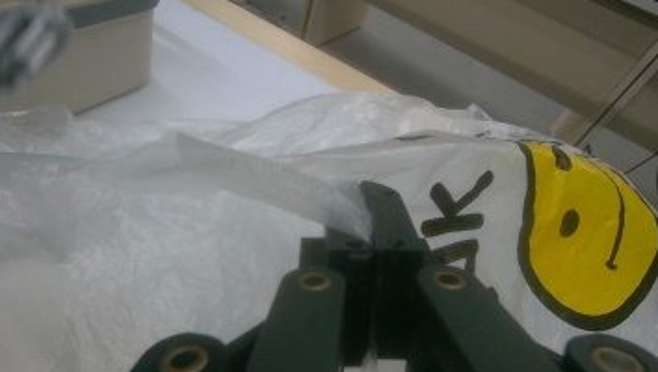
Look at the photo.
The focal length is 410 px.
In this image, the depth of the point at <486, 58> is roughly 1505 millimeters.
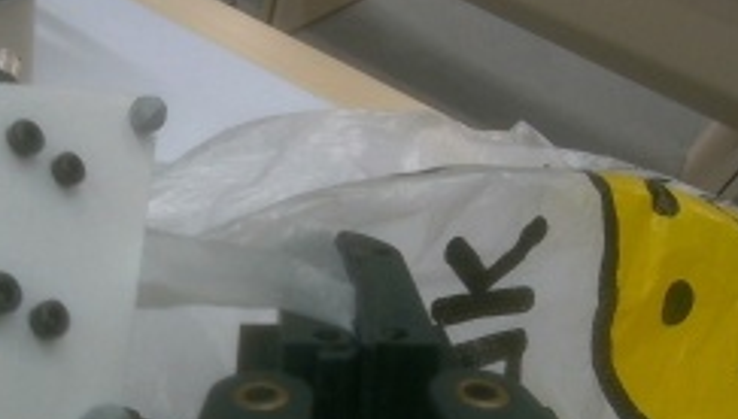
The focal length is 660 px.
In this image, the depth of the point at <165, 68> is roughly 427 millimeters.
